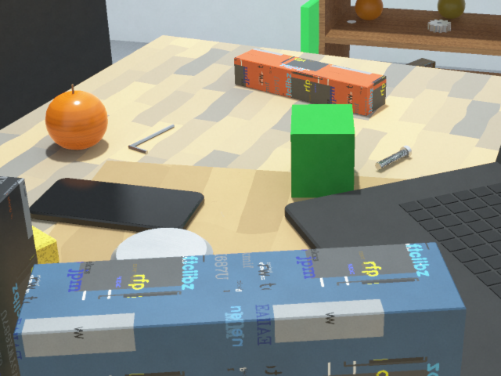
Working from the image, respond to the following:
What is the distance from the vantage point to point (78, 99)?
0.997m

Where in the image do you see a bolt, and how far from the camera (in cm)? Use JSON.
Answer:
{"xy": [394, 157], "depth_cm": 96.6}

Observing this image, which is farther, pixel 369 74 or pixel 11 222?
pixel 369 74

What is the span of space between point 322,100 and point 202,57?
24.4 cm

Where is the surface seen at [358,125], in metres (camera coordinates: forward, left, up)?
(1.062, -0.124, 0.072)

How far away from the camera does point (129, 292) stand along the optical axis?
1.580ft

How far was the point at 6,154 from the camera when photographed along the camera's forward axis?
40.24 inches

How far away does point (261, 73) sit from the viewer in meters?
1.158

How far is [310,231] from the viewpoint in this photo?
0.824 metres

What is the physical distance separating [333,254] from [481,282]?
0.906 feet

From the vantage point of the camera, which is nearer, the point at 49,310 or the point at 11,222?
the point at 49,310

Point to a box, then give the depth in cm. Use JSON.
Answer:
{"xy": [310, 80], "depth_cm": 111.5}

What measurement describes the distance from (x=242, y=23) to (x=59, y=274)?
3.443 m

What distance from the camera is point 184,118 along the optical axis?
43.19 inches

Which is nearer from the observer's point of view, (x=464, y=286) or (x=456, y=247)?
(x=464, y=286)

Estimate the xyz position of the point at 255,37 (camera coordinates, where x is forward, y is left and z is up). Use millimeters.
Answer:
(3871, -21, 632)

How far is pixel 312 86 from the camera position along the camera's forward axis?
3.664 feet

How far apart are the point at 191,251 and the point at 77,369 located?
144 millimetres

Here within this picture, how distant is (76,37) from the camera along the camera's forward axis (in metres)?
1.366
